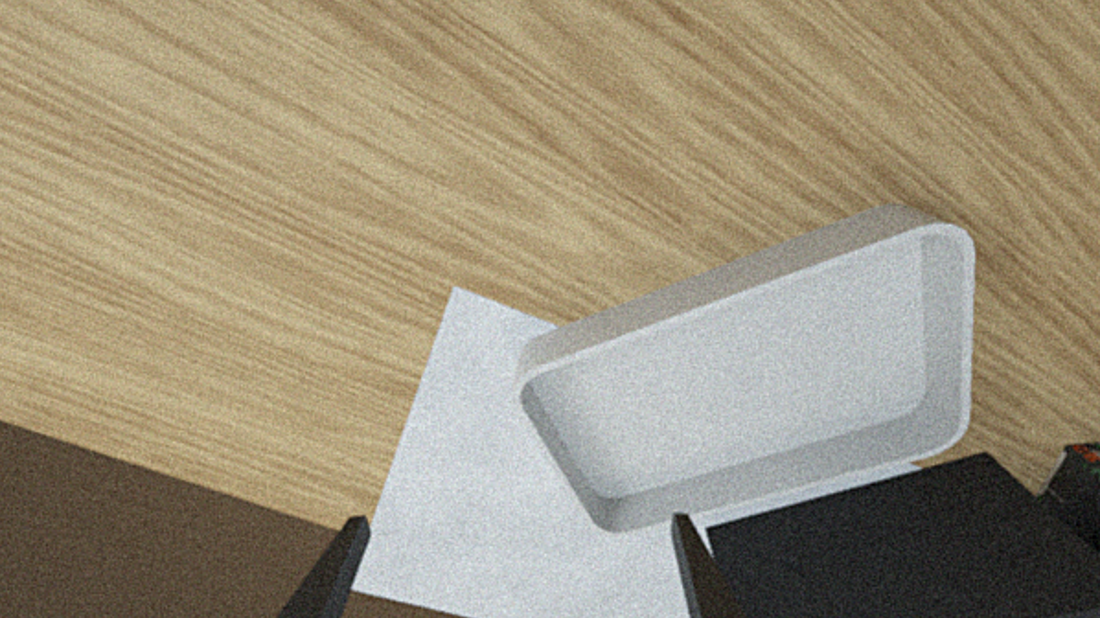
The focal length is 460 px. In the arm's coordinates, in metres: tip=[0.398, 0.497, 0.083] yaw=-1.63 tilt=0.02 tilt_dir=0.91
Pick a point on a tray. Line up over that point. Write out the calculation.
Tray: at (760, 374)
Where the gripper would land: (542, 293)
Offset right in the image ≈ 0.117 m
Offset up in the image ≈ -0.045 m
Image right, in the arm's axes = (cos(yaw), sin(yaw)) = (cos(-1.63), sin(-1.63)) = (-0.059, -0.998)
Image up, in the arm's axes = (-sin(yaw), cos(yaw)) = (0.998, -0.059)
Move = offset right · image right + offset up · image up = 0.117 · (-0.059, -0.998) + (-0.045) · (0.998, -0.059) = (-0.052, -0.114) m
Goal = tip + move = (0.398, 0.497) + (-0.052, -0.114) = (0.346, 0.383) m
Distance to move = √((-0.052)² + (-0.114)²) = 0.125 m
Lined up already (within 0.02 m)? 0.125 ≥ 0.02, so no
